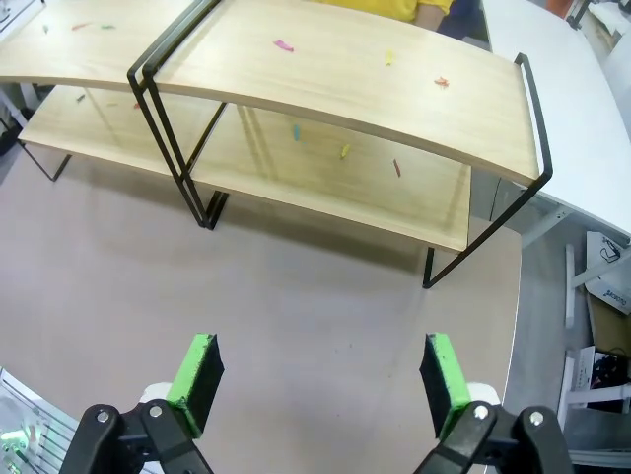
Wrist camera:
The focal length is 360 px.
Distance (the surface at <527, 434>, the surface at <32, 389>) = 745 millimetres.
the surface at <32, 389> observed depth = 471 millimetres.
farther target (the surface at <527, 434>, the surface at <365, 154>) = The surface at <365, 154>.
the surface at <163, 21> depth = 352 millimetres.
